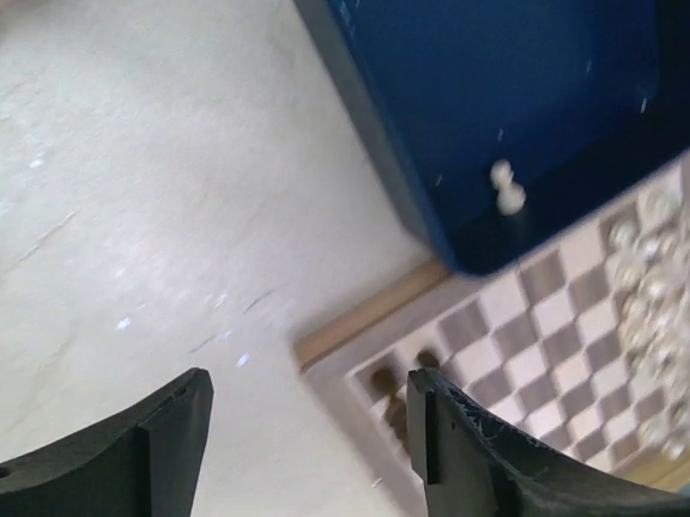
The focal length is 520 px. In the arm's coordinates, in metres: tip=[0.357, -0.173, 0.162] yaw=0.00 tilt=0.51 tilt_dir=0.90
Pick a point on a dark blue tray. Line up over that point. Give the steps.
Dark blue tray: pixel (576, 89)
Where the gripper would land: (236, 226)
Gap right in the image ≈ 0.198 m
Gap up in the image ≈ 0.068 m
Image right, in the arm's axes = (cos(yaw), sin(yaw)) = (cos(0.00), sin(0.00)) = (1.000, 0.000)
Image up, in the arm's axes = (-sin(yaw), cos(yaw)) = (0.000, 1.000)
Move = gap right * image right + gap up * image up = 0.198 * (1.000, 0.000) + 0.068 * (0.000, 1.000) = (0.198, 0.068) m
New position = tip + move = (0.357, -0.173) + (0.198, 0.068) = (0.555, -0.105) m
Length of the move = sqrt(0.198^2 + 0.068^2) = 0.209 m
Already lined up (within 0.02 m)? 0.209 >= 0.02, so no
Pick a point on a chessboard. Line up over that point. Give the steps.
Chessboard: pixel (513, 329)
Where the gripper would land: (236, 226)
Gap right in the image ≈ 0.168 m
Gap up in the image ≈ -0.077 m
Image right, in the arm's axes = (cos(yaw), sin(yaw)) = (cos(0.00), sin(0.00)) = (1.000, 0.000)
Image up, in the arm's axes = (-sin(yaw), cos(yaw)) = (0.000, 1.000)
Move = gap right * image right + gap up * image up = 0.168 * (1.000, 0.000) + (-0.077) * (0.000, 1.000) = (0.168, -0.077) m
New position = tip + move = (0.357, -0.173) + (0.168, -0.077) = (0.525, -0.250) m
Length of the move = sqrt(0.168^2 + (-0.077)^2) = 0.185 m
Already lined up (within 0.02 m)? 0.185 >= 0.02, so no
